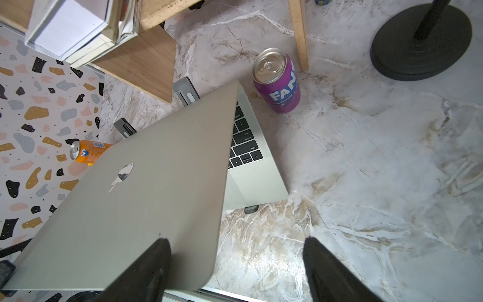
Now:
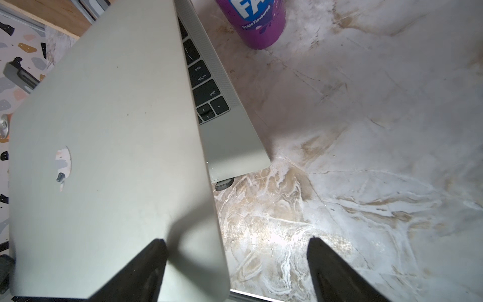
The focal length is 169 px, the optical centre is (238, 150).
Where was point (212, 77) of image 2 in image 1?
[254, 138]
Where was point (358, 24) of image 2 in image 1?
[350, 105]
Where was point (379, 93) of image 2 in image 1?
[365, 152]
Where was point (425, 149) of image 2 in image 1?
[397, 193]
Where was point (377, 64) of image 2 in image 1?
[363, 132]
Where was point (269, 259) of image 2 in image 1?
[285, 272]
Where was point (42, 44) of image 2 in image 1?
[100, 83]
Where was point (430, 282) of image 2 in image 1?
[407, 293]
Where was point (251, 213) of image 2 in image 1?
[271, 234]
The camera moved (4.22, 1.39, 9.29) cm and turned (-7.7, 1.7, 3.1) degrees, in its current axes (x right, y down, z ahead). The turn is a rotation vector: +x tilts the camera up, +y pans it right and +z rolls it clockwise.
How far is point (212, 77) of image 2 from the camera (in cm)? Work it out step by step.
In image 1: (254, 138)
Lens distortion: small, but non-square pixels can throw off triangulation
Estimated depth ≈ 17.0 cm
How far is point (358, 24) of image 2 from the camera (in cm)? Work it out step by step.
In image 1: (350, 105)
Lens distortion: small, but non-square pixels can throw off triangulation
Estimated depth ≈ 20.0 cm
